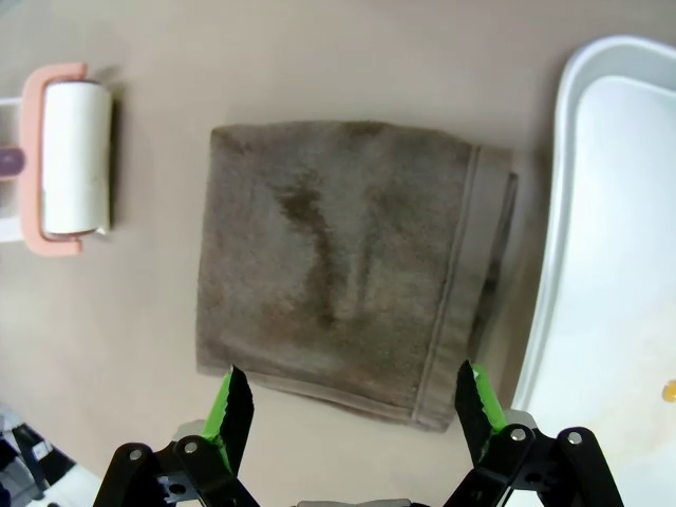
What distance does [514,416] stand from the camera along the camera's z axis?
0.10m

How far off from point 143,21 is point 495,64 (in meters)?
0.25

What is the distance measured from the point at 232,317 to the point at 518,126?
195 mm

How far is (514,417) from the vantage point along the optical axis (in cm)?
10.2

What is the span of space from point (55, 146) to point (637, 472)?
45.6 centimetres

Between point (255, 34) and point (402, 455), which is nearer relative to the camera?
point (255, 34)

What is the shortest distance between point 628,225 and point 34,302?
522mm

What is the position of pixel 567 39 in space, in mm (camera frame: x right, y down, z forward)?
(122, -117, 155)

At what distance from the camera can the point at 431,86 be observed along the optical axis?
0.600 ft

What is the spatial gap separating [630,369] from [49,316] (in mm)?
500

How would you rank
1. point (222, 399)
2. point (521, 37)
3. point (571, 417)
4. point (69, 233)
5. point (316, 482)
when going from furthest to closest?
point (316, 482)
point (69, 233)
point (571, 417)
point (521, 37)
point (222, 399)

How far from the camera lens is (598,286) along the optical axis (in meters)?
0.17

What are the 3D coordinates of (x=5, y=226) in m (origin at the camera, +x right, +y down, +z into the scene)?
(-0.245, -0.025, 0.207)

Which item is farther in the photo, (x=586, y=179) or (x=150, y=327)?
(x=150, y=327)

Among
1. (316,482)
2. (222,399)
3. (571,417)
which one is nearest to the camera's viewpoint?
(222,399)

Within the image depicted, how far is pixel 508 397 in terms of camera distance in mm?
201

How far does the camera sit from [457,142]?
0.17m

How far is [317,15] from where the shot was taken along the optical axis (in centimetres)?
19.1

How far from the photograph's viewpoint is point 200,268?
227 millimetres

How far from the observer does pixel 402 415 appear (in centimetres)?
20.9

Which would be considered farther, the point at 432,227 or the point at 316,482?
the point at 316,482

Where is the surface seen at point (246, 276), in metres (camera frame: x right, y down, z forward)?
(-0.054, 0.009, 0.221)

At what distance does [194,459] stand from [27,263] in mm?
381
